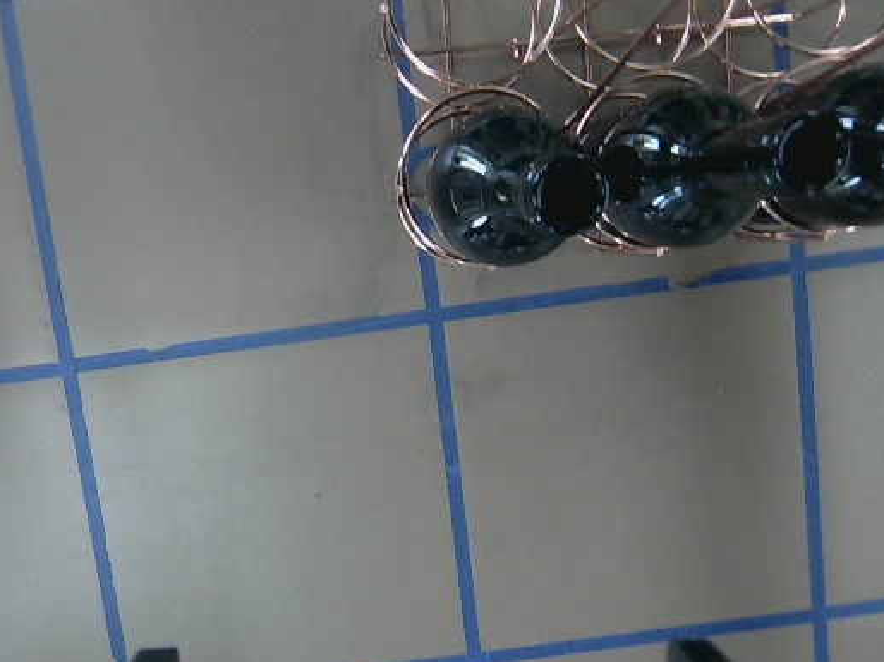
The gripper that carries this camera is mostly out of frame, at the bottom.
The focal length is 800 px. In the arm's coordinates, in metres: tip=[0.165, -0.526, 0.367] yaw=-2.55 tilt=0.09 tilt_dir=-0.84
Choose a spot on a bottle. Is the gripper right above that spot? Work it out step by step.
Bottle: pixel (520, 177)
Where the gripper would land: (386, 441)
Offset right in the picture ≈ 0.044 m
Offset up in the picture ≈ 0.120 m
Picture right, in the arm's axes = (cos(yaw), sin(yaw)) = (cos(-2.55), sin(-2.55)) = (-0.830, -0.558)
Picture up, in the arm's axes = (-sin(yaw), cos(yaw)) = (0.558, -0.830)
Move = offset right * picture right + offset up * picture up = 0.044 * (-0.830, -0.558) + 0.120 * (0.558, -0.830) = (0.030, -0.124) m
Target = tip + move = (0.165, -0.526) + (0.030, -0.124) = (0.195, -0.650) m
Length of the move = sqrt(0.030^2 + (-0.124)^2) = 0.128 m
Lined up (within 0.02 m)? 0.128 >= 0.02, so no
